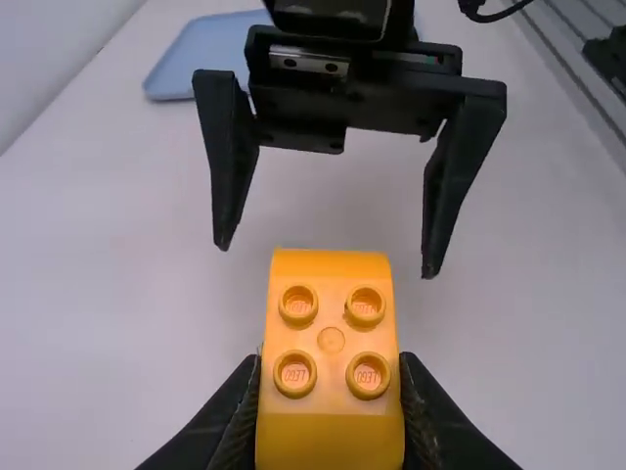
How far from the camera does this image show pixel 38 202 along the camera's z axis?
0.389 metres

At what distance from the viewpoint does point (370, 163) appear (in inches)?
15.01

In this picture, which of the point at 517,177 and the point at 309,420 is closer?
the point at 309,420

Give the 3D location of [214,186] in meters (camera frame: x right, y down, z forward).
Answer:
(-0.048, -0.023, 0.171)

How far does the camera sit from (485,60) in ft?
1.625

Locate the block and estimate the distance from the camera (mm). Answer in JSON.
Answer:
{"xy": [330, 336], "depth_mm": 88}

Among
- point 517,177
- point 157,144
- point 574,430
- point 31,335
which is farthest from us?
point 157,144

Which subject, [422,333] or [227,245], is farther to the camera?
[422,333]

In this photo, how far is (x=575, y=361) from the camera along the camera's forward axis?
0.239 metres

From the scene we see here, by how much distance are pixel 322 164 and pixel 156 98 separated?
265mm

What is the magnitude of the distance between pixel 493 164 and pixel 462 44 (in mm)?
258

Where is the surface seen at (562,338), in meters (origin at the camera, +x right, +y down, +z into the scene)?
(0.160, 0.066, 0.250)

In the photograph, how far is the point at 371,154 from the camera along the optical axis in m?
0.389

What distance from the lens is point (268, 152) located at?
407 millimetres

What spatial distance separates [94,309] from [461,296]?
28.1 centimetres

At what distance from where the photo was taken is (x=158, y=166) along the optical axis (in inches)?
16.06

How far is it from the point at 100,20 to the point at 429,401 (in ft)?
2.738

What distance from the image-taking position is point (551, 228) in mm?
309
